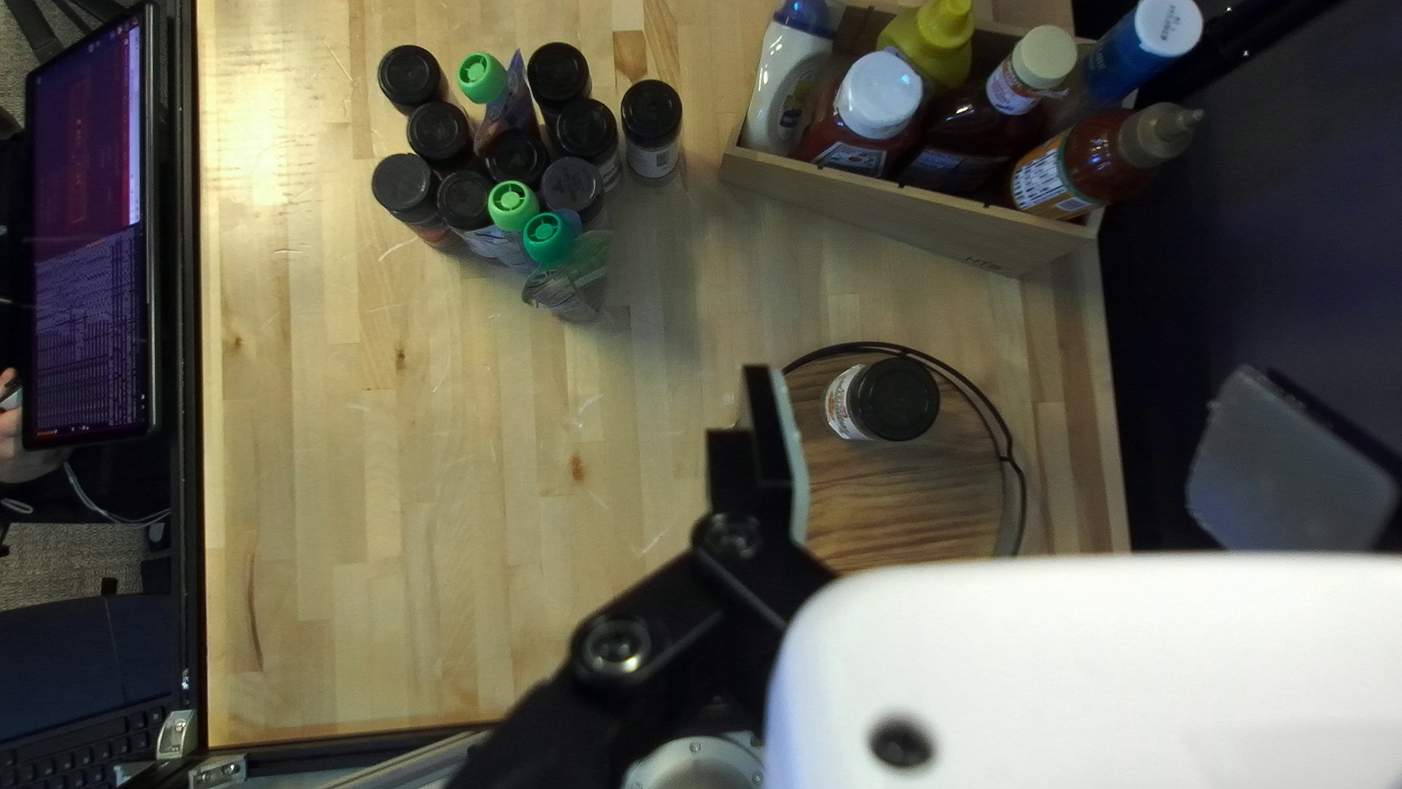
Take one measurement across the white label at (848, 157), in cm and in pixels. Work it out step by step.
Physical size ≈ 4.9 cm
Edge pixels: (821, 153), (885, 164)
Size in the image = √((885 − 821)² + (164 − 153)²) = 65 px
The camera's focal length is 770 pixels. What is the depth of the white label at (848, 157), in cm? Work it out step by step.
Depth = focal length × physical size ÷ size in the image = 770 × 4.9 ÷ 65 = 58.0 cm
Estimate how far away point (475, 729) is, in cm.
60.8
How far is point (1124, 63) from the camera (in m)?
0.480
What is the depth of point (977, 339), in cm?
65.7
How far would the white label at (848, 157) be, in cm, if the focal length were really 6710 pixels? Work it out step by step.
Depth = focal length × physical size ÷ size in the image = 6710 × 4.9 ÷ 65 = 505.8 cm
